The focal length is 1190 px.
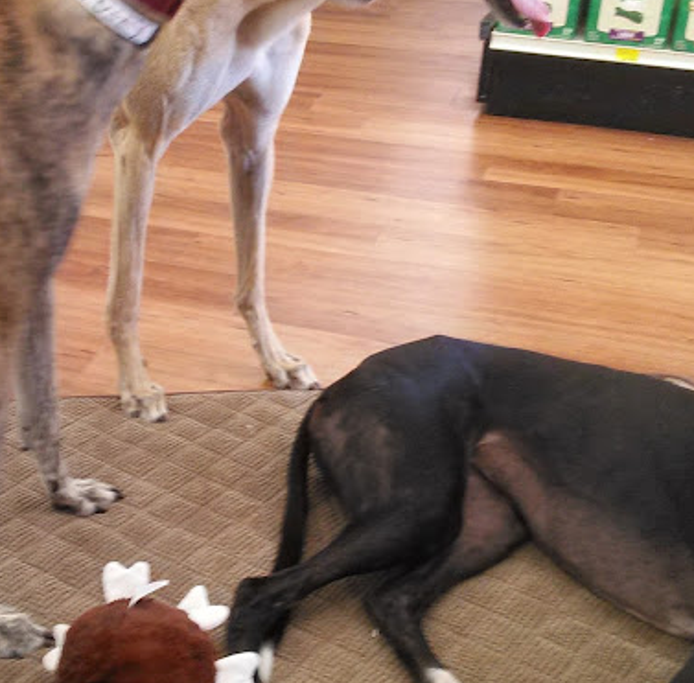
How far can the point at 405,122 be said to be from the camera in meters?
4.02

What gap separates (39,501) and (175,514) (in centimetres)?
25

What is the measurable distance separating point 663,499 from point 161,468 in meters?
0.94

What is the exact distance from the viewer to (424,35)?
191 inches

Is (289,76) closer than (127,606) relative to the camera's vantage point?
No

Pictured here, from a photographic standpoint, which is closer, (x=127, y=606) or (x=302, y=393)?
(x=127, y=606)

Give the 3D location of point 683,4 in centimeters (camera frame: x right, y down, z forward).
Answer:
(111, -111, 389)

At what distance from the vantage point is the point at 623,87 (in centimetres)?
401

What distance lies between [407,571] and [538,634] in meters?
0.23

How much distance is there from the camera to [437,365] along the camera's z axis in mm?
2030

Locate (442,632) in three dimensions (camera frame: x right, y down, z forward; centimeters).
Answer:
(15, 46, 188)

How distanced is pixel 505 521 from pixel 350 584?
0.94ft

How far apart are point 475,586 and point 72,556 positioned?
678 millimetres

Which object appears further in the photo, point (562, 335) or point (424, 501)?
point (562, 335)

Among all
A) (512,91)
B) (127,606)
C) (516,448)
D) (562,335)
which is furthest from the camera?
(512,91)

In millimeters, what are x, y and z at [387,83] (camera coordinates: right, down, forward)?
(148, -940, 4341)

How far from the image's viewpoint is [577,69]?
4.01 m

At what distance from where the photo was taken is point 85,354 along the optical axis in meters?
2.67

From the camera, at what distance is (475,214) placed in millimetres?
3408

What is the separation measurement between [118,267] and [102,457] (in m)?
0.37

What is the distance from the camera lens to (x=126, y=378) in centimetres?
242

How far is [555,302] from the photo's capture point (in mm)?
2949

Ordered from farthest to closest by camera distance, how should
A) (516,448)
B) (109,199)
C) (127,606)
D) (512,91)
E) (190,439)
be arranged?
(512,91) > (109,199) > (190,439) > (516,448) > (127,606)
